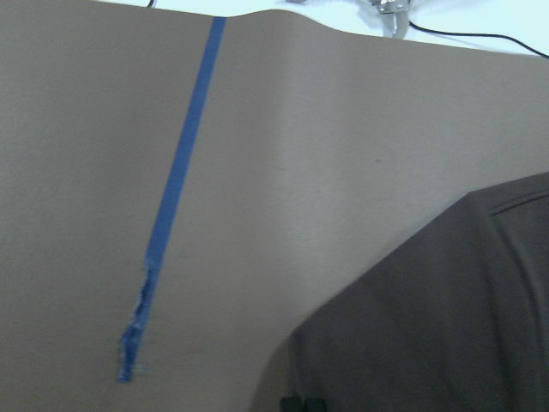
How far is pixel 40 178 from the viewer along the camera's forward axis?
9.11 inches

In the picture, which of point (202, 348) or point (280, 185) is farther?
point (280, 185)

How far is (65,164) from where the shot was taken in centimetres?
23.7

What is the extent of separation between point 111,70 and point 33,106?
0.054 m

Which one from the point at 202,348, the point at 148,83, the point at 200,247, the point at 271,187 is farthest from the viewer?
the point at 148,83

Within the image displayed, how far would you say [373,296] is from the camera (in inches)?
8.34

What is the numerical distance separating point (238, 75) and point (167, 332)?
177 millimetres

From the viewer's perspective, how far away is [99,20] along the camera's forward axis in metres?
0.296

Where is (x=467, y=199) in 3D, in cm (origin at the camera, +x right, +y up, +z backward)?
(11.7, 0.5, -24.3)

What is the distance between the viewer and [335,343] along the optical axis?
19.9 cm

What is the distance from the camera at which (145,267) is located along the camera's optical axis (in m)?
0.211

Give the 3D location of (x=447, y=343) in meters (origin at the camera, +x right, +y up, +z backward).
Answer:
(0.088, -0.069, -0.203)

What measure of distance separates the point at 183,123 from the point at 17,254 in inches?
4.72

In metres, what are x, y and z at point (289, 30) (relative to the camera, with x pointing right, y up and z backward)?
(0.011, 0.136, -0.304)

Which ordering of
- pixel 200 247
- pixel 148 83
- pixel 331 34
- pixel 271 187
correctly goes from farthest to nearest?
1. pixel 331 34
2. pixel 148 83
3. pixel 271 187
4. pixel 200 247

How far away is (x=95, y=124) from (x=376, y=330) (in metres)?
0.207

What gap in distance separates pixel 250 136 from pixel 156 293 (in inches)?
4.42

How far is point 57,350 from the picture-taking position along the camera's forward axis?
189 millimetres

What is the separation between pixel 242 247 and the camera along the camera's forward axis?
0.220 metres

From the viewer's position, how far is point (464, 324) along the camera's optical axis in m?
0.208

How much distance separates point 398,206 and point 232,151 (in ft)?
0.351

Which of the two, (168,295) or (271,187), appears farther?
(271,187)
